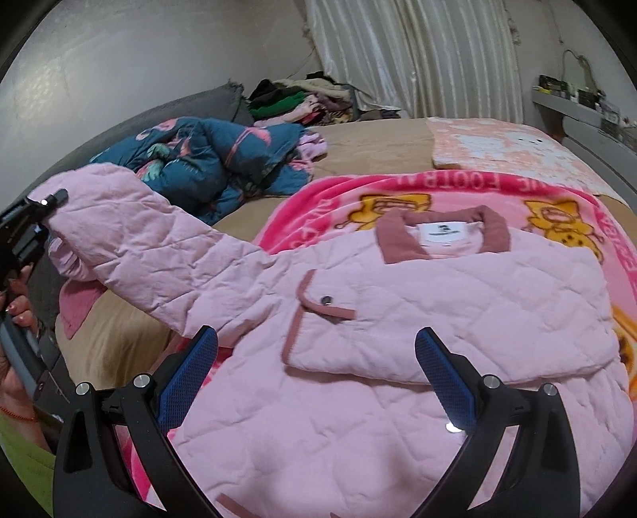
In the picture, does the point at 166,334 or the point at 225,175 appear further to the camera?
the point at 225,175

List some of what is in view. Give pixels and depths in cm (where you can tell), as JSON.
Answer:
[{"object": "grey headboard", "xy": [167, 112], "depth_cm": 118.8}, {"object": "raised sleeve", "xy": [151, 247], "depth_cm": 27.1}, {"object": "pale pink quilted jacket", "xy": [418, 303], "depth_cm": 24.9}, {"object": "bright pink cartoon blanket", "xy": [398, 187], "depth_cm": 54.1}, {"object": "peach patterned cloth", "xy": [498, 148], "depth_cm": 67.9}, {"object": "curtain", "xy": [418, 52]}]

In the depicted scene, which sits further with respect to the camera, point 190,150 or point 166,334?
point 190,150

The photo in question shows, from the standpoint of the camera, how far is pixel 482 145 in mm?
720

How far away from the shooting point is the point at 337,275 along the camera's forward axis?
0.329m

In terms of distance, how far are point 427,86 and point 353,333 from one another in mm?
2563

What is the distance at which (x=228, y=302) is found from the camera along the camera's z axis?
1.027ft

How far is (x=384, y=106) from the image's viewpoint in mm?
2090

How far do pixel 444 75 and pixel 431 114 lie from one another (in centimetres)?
47.7

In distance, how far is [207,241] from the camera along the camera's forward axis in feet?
1.124

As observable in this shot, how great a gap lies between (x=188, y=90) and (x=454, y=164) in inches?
77.60

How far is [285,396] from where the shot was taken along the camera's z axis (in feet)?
0.762

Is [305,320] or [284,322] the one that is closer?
[305,320]

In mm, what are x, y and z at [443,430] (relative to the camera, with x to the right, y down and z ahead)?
(115, 154, 161)

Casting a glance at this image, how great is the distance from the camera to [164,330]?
0.415 m

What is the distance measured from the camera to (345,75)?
1.995 meters

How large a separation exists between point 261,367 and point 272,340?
3.9 centimetres

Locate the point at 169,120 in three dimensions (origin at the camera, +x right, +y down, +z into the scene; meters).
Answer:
(-0.592, -0.566, 0.728)
